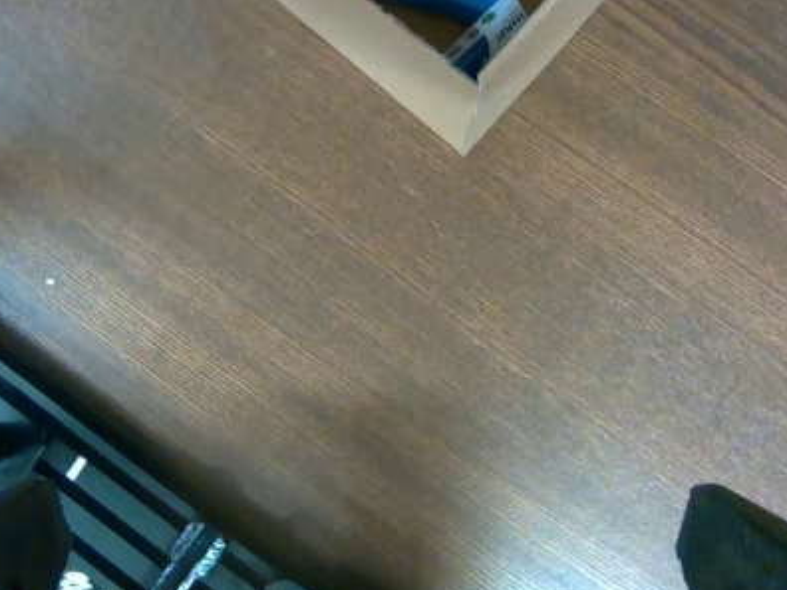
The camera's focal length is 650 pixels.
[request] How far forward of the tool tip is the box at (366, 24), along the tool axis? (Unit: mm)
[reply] 208 millimeters
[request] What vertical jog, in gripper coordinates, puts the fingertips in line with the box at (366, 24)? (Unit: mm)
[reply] up: 55 millimeters
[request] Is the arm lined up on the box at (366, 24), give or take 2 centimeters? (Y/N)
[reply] N
